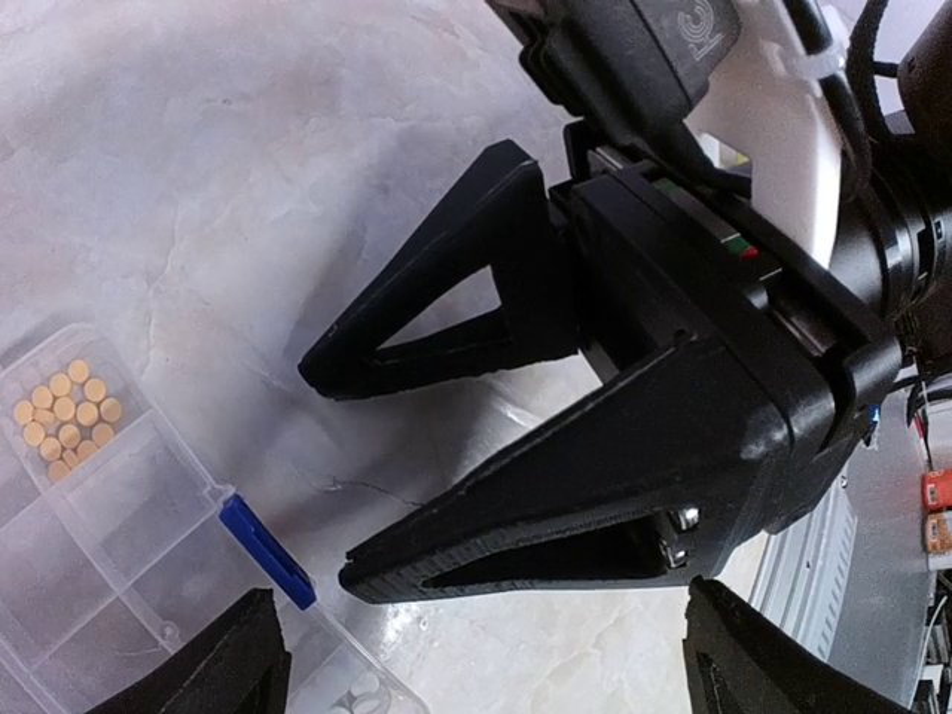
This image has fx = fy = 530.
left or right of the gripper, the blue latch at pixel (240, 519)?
Left.

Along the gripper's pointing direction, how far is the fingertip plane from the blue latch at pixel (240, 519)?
9 millimetres.

